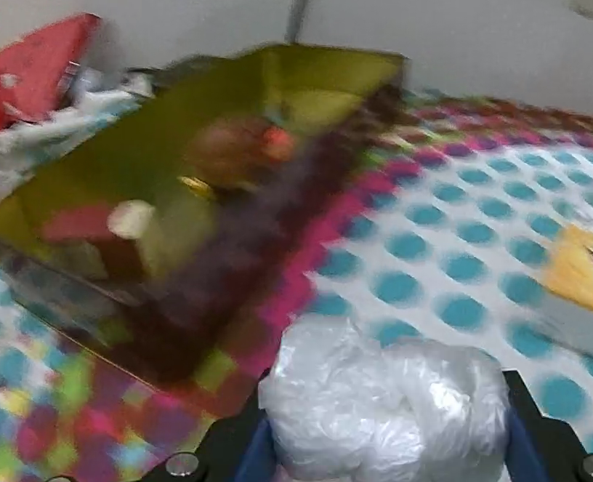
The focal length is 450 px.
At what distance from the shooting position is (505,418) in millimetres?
91

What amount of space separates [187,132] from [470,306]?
10.66 inches

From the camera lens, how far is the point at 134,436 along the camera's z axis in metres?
0.163

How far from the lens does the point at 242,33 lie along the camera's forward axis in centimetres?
49.9

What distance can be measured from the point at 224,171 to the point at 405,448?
0.712 feet

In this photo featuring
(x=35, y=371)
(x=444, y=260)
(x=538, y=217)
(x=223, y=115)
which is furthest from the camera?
(x=223, y=115)

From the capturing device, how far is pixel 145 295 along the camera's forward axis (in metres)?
0.152

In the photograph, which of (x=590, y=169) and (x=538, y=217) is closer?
(x=538, y=217)

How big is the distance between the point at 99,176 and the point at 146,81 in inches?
8.78

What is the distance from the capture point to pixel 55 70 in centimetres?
47.9

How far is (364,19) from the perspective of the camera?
17.50 inches

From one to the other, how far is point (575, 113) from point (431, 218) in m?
0.290

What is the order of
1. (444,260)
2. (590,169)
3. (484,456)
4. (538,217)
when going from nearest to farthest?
(484,456), (444,260), (538,217), (590,169)

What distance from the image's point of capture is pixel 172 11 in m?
0.506

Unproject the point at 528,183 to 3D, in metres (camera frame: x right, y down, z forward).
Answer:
(0.169, -0.044, 0.295)

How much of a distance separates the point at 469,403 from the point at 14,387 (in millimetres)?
208

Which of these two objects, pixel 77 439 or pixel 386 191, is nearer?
pixel 77 439

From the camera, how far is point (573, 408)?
0.499 feet

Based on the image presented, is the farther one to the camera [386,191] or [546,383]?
[386,191]

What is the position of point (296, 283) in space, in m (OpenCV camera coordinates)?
(0.000, 0.022, 0.230)

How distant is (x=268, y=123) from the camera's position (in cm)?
27.6

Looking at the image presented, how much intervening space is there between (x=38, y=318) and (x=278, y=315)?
13.9 centimetres

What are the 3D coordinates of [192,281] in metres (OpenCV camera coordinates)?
(-0.041, 0.015, 0.171)
